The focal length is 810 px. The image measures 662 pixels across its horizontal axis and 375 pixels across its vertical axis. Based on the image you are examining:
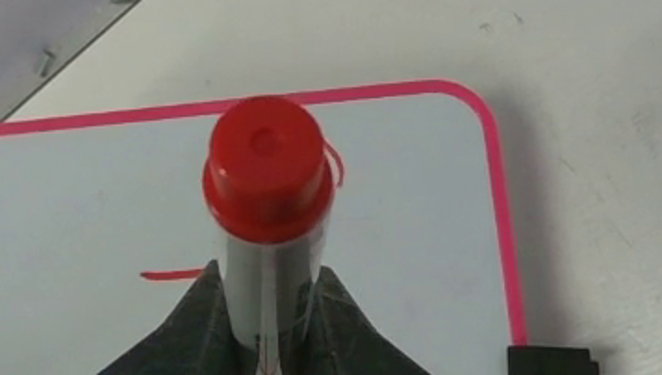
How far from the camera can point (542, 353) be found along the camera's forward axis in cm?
31.3

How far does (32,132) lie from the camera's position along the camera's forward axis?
351 mm

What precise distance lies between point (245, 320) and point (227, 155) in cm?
3.4

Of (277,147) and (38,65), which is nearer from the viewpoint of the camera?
(277,147)

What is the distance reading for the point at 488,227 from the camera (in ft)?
1.080

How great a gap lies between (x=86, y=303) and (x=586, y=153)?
22.1 cm

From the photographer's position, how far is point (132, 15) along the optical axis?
0.552 meters

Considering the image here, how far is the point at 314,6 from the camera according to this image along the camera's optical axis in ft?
1.494

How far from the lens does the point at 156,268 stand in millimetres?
332

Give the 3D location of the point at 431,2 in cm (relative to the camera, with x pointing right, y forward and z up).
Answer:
(5.0, 41.1, 9.4)

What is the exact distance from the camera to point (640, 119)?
0.340 meters

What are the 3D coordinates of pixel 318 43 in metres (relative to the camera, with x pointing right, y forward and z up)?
(-0.008, 0.449, 0.080)

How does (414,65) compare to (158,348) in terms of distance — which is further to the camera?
(414,65)

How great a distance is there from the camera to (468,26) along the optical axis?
396mm

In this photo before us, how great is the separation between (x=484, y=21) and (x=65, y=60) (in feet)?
1.153

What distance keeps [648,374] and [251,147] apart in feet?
0.932

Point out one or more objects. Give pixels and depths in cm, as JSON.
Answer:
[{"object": "red-capped marker", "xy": [267, 175], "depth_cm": 7.8}]

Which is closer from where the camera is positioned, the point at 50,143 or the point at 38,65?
the point at 50,143
